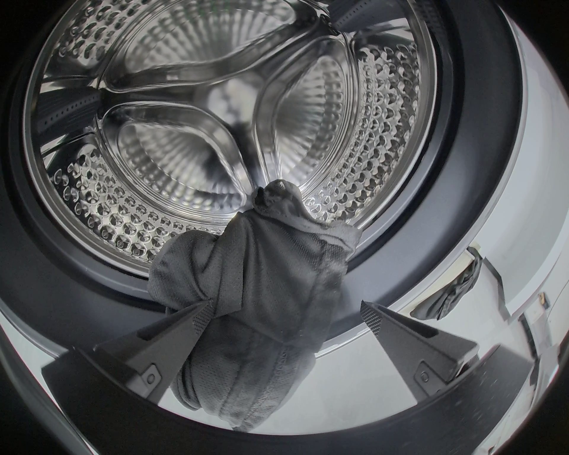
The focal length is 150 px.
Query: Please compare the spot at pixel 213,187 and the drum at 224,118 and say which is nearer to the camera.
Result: The drum at 224,118.
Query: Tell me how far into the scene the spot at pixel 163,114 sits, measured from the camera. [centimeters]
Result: Approx. 17.2 cm.
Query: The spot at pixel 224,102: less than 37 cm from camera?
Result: Yes.
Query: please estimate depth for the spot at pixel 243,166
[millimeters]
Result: Approx. 273 mm.
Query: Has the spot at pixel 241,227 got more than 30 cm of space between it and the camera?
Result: No.
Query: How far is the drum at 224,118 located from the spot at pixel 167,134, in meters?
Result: Approx. 0.110 m.
